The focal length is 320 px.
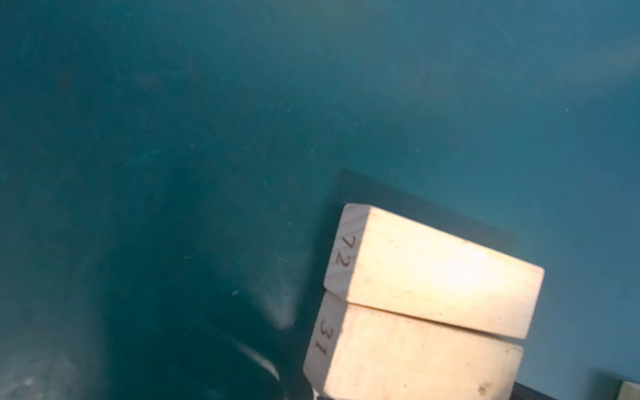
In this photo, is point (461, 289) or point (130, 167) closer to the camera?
point (130, 167)

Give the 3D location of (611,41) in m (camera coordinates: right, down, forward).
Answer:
(0.119, -0.060, 0.145)

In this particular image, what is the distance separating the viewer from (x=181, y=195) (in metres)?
0.078

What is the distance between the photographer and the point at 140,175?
2.94 inches

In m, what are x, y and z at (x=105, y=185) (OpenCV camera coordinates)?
(-0.050, -0.003, 0.072)

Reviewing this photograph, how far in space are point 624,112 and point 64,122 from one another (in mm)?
207

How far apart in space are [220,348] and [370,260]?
1.83 inches

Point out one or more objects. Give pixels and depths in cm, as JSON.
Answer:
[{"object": "green bench", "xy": [98, 107], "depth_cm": 7.1}]

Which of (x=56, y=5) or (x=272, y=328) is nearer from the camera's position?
(x=56, y=5)

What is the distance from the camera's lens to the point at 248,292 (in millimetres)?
86

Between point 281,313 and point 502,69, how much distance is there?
0.109 metres

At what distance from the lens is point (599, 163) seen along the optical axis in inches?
5.80

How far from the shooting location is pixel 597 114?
144mm

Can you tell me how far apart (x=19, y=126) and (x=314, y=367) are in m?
0.088

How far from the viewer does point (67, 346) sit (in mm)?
69

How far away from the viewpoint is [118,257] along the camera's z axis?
2.88 inches

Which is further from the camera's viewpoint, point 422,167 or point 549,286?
point 549,286

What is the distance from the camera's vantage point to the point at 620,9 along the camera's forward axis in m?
0.145
